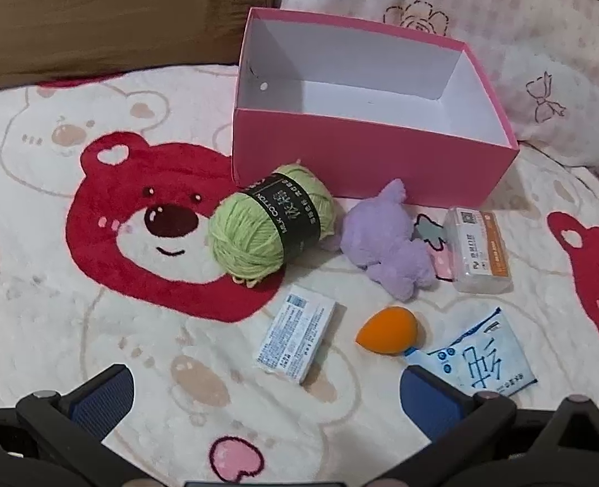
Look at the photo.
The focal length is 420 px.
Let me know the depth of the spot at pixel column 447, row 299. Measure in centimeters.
38.5 cm

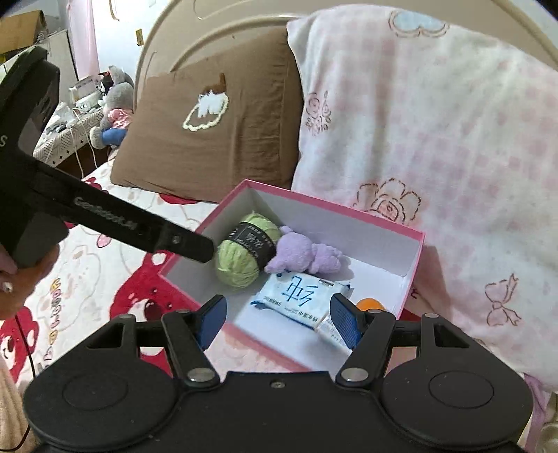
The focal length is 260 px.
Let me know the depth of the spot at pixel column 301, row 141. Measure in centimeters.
41.5 cm

